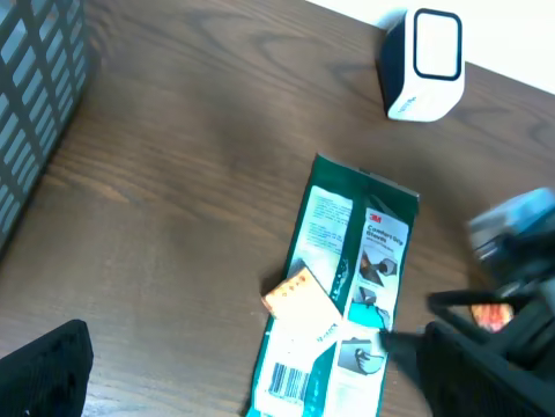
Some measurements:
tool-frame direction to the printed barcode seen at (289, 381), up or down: Down
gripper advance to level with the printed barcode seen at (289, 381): 18.3 cm
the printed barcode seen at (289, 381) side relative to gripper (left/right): Right
